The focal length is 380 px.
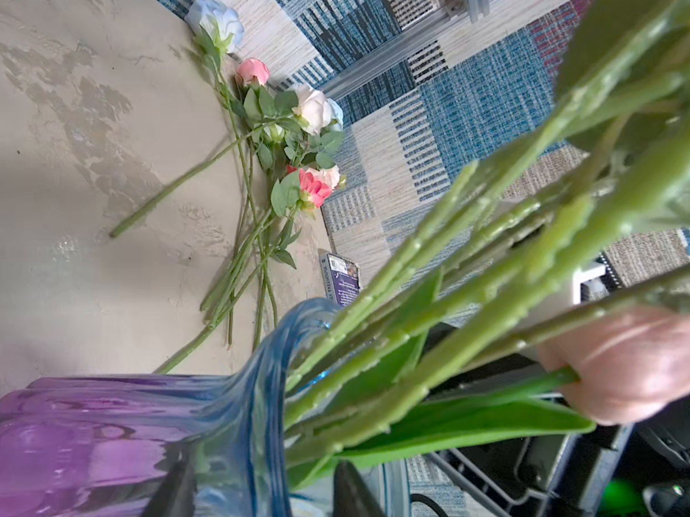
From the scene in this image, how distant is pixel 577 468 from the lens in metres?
0.193

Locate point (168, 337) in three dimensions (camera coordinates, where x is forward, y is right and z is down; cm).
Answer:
(33.4, -16.9, 7.0)

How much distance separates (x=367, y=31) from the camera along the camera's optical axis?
0.759m

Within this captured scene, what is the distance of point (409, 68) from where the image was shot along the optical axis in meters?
0.822

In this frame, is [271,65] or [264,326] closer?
[264,326]

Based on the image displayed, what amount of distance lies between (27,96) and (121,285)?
0.165m

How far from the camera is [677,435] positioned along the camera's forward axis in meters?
0.236

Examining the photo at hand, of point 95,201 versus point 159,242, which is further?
point 159,242

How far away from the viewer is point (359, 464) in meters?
0.122

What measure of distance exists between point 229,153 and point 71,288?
32.3 centimetres

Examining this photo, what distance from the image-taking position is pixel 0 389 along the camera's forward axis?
19.8 centimetres

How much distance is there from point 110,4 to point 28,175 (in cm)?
25.9

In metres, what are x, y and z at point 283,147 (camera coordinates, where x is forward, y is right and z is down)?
(0.649, -0.111, -0.179)

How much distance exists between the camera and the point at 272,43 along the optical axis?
683 millimetres

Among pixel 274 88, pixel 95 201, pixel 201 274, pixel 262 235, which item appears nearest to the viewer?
pixel 95 201

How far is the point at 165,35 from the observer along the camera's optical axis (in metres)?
0.477

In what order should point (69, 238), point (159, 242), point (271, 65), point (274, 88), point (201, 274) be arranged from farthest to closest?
point (274, 88) > point (271, 65) > point (201, 274) > point (159, 242) > point (69, 238)

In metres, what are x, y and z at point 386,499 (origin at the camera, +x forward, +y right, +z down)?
(0.160, 0.015, 0.092)

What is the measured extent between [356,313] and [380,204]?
734mm

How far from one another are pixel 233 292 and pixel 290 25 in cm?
47.6

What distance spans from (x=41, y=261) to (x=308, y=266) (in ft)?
1.484

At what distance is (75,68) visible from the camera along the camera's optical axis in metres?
0.323

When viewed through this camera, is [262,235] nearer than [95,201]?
No
